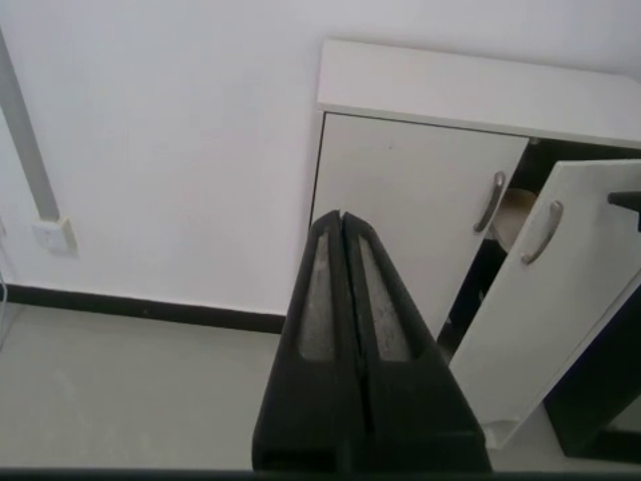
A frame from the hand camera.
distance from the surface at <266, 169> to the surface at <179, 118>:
11 centimetres.
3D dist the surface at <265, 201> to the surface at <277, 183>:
3 centimetres.
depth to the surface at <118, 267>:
65 centimetres.
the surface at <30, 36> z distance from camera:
44 centimetres.
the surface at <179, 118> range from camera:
50 centimetres.
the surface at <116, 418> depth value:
59 centimetres.
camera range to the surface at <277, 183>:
55 centimetres.
